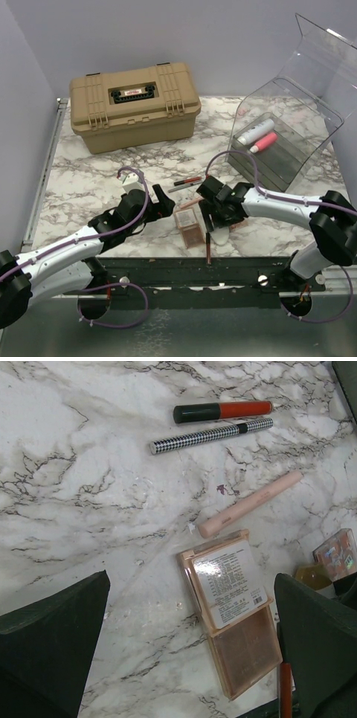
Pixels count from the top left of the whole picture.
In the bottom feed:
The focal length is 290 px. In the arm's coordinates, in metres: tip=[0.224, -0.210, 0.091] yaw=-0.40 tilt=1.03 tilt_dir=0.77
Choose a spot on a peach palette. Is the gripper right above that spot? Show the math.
Peach palette: pixel (228, 584)
Where the gripper would land: (136, 572)
Offset right in the picture ≈ 0.072 m
Offset up in the picture ≈ -0.011 m
Picture right, in the arm's axes = (cos(yaw), sin(yaw)) = (cos(-0.40), sin(-0.40)) = (0.921, -0.389)
Picture up, in the arm's axes = (-sin(yaw), cos(yaw)) = (0.389, 0.921)
Move = offset right × picture right + offset up × picture up = 0.072 × (0.921, -0.389) + (-0.011) × (0.389, 0.921) = (0.062, -0.038) m
Goal = tip + move = (0.224, -0.210) + (0.062, -0.038) = (0.286, -0.248) m
Distance to move = √(0.062² + (-0.038)²) = 0.073 m
Lined up (within 0.02 m)? 0.073 ≥ 0.02, so no
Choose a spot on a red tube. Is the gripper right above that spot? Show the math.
Red tube: pixel (222, 411)
Where the gripper would land: (136, 572)
Offset right in the picture ≈ 0.067 m
Offset up in the picture ≈ 0.132 m
Picture right, in the arm's axes = (cos(yaw), sin(yaw)) = (cos(-0.40), sin(-0.40)) = (0.921, -0.389)
Picture up, in the arm's axes = (-sin(yaw), cos(yaw)) = (0.389, 0.921)
Move = offset right × picture right + offset up × picture up = 0.067 × (0.921, -0.389) + 0.132 × (0.389, 0.921) = (0.113, 0.096) m
Goal = tip + move = (0.224, -0.210) + (0.113, 0.096) = (0.337, -0.114) m
Distance to move = √(0.113² + 0.096²) = 0.148 m
Lined up (within 0.02 m)? 0.148 ≥ 0.02, so no
